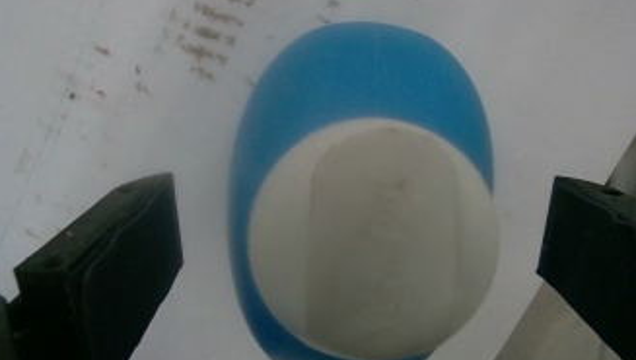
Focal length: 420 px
- sensor-to-white cap at (376, 238) distance (cm): 4.8
- sensor-to-point (30, 339) distance (cm): 6.1
- sensor-to-point (78, 92) distance (cm): 23.9
- sensor-to-point (491, 71) distance (cm): 23.1
- sensor-to-point (282, 59) distance (cm): 22.6
- sensor-to-point (395, 292) distance (cm): 4.9
- point (172, 49) z-depth (cm): 23.4
